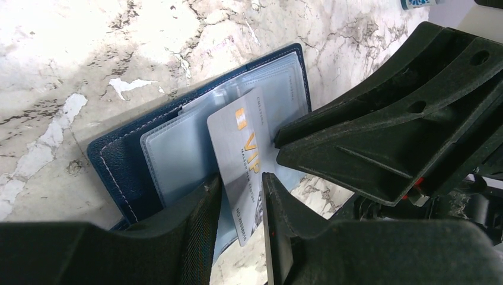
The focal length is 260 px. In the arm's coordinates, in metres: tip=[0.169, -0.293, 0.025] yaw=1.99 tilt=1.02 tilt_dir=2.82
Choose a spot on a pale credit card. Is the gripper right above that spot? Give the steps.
Pale credit card: pixel (238, 127)
Where the gripper would land: (239, 177)
Offset right in the image ~ 0.000 m
Offset up in the image ~ 0.030 m
Image right, in the arm's axes = (cos(yaw), sin(yaw)) = (cos(1.99), sin(1.99)) = (-0.407, 0.913)
Image up, in the arm's axes = (-sin(yaw), cos(yaw)) = (-0.913, -0.407)
Move = offset right * image right + offset up * image up = 0.000 * (-0.407, 0.913) + 0.030 * (-0.913, -0.407) = (-0.027, -0.012) m
Target = tip + move = (0.169, -0.293) + (-0.027, -0.012) = (0.142, -0.305) m
Distance to move = sqrt((-0.027)**2 + (-0.012)**2) = 0.030 m
Lined up (within 0.02 m)? 0.030 >= 0.02, so no
